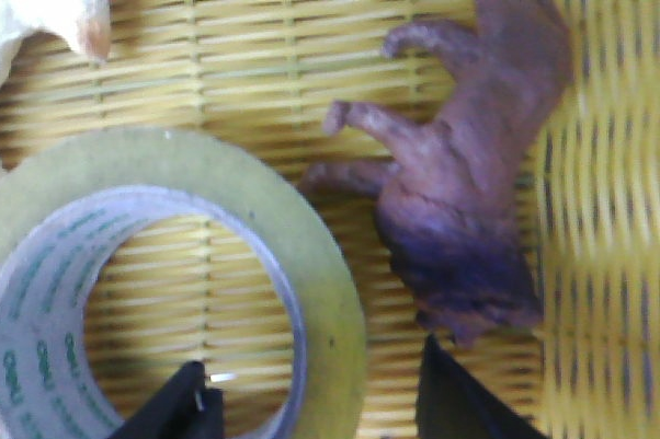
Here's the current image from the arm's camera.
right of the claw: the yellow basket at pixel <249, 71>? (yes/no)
No

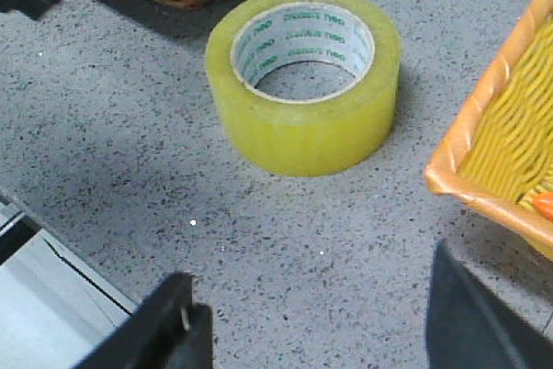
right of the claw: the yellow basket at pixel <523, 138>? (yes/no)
Yes

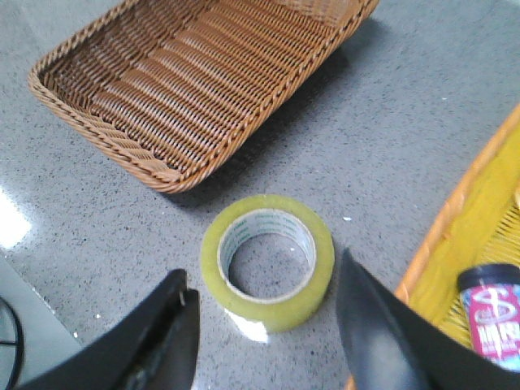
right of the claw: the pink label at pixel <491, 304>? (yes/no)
Yes

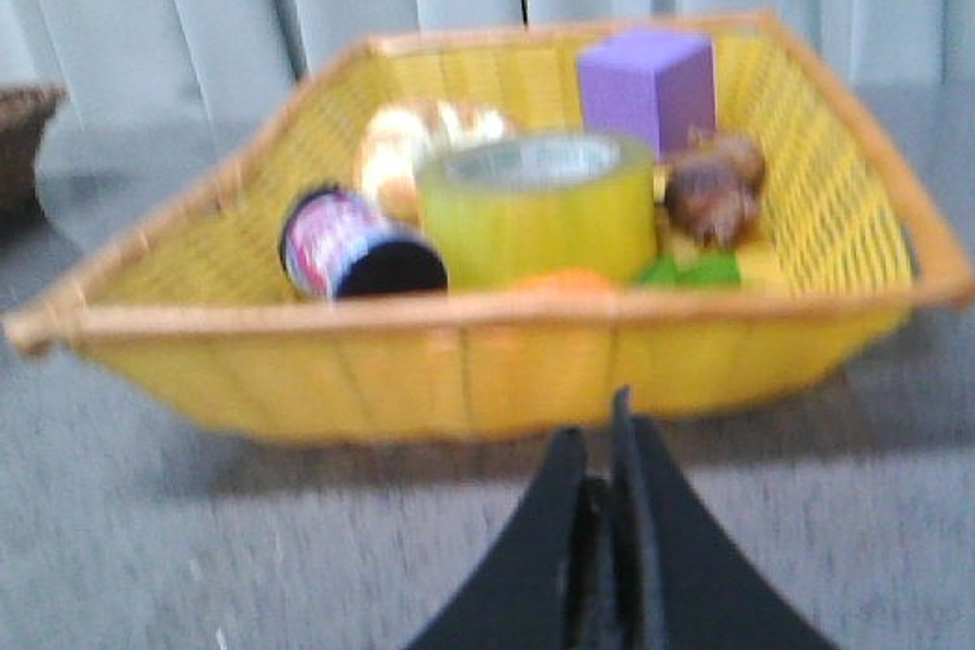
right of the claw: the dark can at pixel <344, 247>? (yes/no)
No

